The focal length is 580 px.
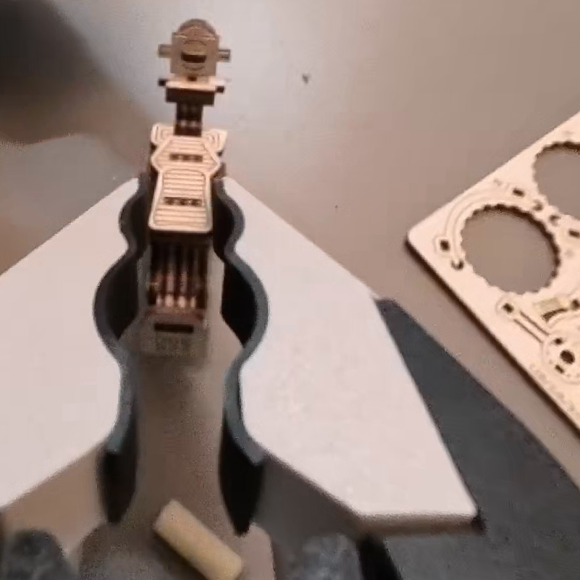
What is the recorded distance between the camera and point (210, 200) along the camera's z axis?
139 mm

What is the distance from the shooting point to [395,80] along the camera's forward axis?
0.24 meters

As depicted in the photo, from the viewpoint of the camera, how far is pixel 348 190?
217 millimetres

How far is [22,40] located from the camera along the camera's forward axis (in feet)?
0.70

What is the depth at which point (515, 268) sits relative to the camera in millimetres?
218

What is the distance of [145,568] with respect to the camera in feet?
0.55

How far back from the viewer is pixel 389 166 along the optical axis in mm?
223

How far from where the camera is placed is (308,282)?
100 mm
